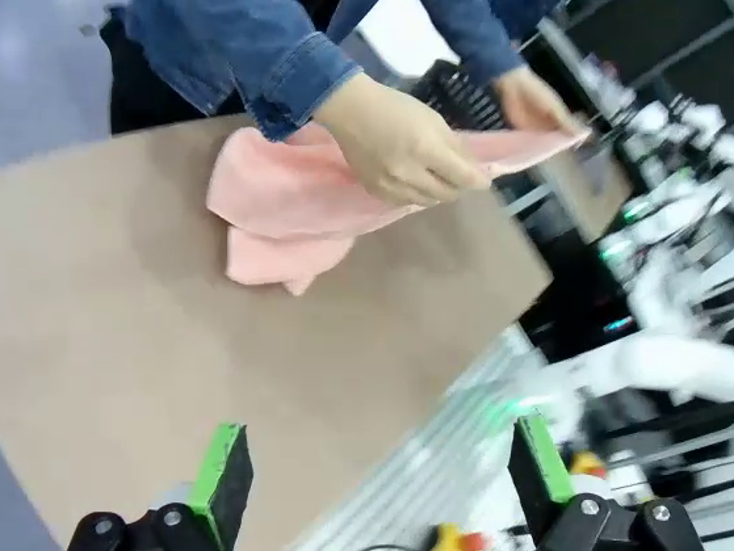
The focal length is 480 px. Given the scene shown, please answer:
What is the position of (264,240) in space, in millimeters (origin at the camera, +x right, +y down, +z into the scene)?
(-152, -52, 696)

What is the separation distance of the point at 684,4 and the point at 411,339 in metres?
4.319

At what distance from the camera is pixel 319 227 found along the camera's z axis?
70.1 cm

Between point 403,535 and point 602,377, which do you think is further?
point 602,377

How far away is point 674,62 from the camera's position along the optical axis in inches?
132.15

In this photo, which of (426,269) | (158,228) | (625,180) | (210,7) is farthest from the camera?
(625,180)

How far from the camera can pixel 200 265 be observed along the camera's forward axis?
2.026ft

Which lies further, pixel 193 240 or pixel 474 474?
pixel 474 474

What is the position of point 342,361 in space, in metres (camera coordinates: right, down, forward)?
(-0.037, 0.126, 0.690)

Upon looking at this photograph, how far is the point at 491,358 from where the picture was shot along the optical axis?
112.6 cm

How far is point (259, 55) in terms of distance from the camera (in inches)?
17.30

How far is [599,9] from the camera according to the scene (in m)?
3.665

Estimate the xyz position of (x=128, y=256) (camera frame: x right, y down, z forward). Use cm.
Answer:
(-30.5, -2.7, 55.7)

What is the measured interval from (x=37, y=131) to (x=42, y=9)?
0.744 m

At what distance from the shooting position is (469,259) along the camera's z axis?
1.002 m

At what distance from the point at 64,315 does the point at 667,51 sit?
15.352 feet

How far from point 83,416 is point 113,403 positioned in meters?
0.040

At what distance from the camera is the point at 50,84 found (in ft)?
4.783

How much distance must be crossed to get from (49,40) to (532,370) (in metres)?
2.178

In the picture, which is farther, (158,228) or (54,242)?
(158,228)

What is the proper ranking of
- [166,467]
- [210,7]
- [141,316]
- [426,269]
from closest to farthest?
[210,7] → [166,467] → [141,316] → [426,269]

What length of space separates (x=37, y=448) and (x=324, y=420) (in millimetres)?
376

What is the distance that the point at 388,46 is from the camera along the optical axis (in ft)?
4.070
